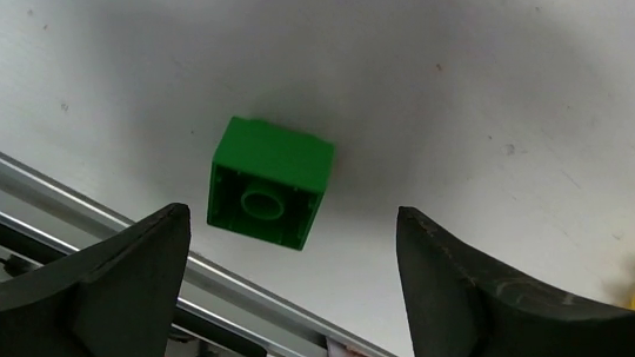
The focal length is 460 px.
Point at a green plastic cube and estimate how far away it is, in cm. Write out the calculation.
Pixel: (271, 170)
Edges: (212, 165), (321, 198)
Size in the image = √((321 - 212)² + (198 - 165)²) = 114 px
Actual size ≈ 3.1 cm
Distance = focal length · actual size / size in the image = 460 · 3.1 / 114 = 12.5 cm
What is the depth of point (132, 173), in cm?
17.5
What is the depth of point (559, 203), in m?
0.144
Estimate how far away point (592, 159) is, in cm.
12.9
